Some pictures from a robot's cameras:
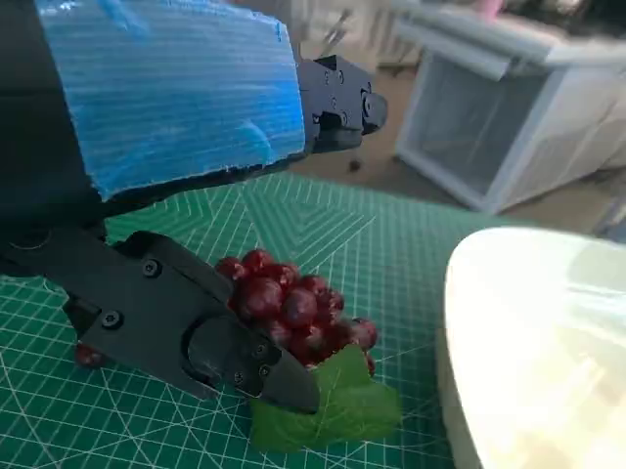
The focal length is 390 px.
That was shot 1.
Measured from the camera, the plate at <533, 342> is 26 cm away.
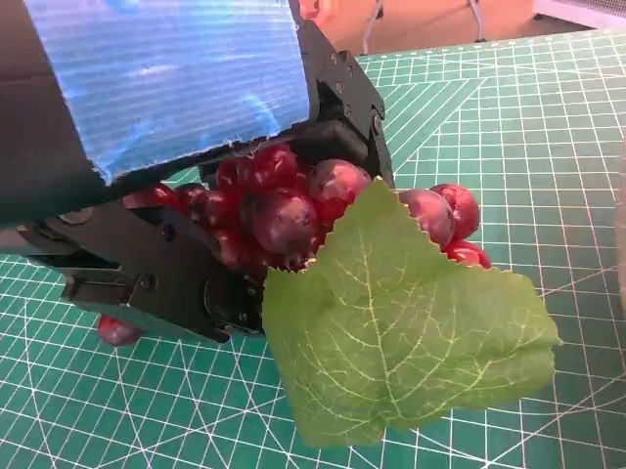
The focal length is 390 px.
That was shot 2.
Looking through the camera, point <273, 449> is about 12 cm away.
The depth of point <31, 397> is 16 cm.
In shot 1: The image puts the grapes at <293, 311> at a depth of 18 cm.
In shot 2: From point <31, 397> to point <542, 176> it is 24 cm.
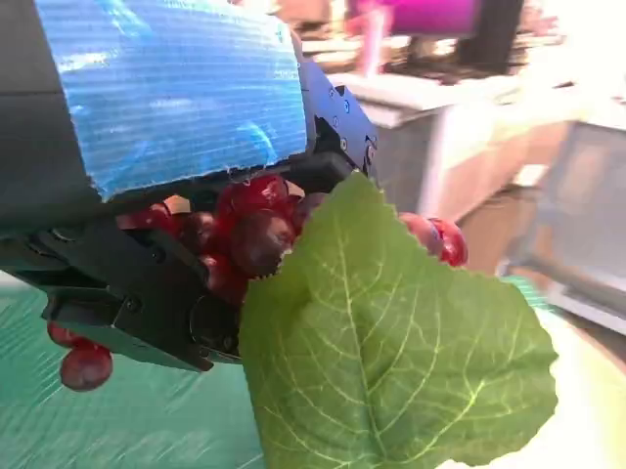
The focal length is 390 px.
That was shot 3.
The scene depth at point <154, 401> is 30 cm.
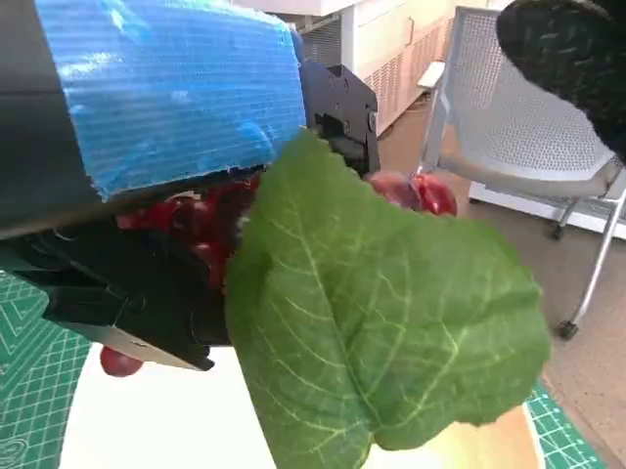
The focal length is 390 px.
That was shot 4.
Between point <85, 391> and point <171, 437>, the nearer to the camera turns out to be point <85, 391>.
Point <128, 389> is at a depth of 24 cm.
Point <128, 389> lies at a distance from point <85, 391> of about 3 cm.
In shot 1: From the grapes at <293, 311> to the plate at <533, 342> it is 19 cm.
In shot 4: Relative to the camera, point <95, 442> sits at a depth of 20 cm.
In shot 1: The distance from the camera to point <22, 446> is 17 cm.
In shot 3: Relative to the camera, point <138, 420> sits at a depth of 28 cm.
